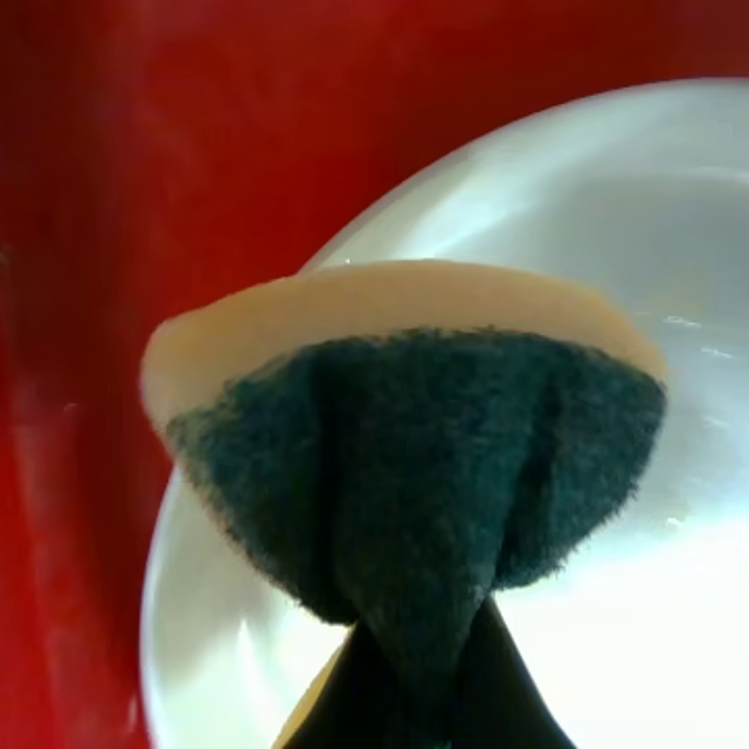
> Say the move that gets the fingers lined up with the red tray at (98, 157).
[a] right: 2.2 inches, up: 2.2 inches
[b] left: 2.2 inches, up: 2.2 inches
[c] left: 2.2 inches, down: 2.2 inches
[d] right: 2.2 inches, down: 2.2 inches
b
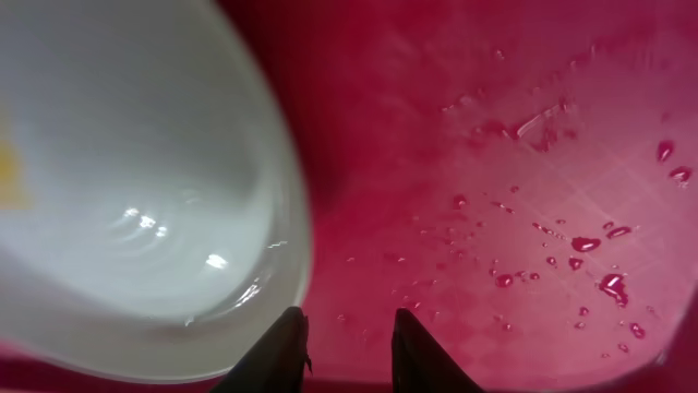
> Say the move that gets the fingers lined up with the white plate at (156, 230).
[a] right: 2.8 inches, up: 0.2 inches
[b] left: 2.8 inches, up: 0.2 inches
b
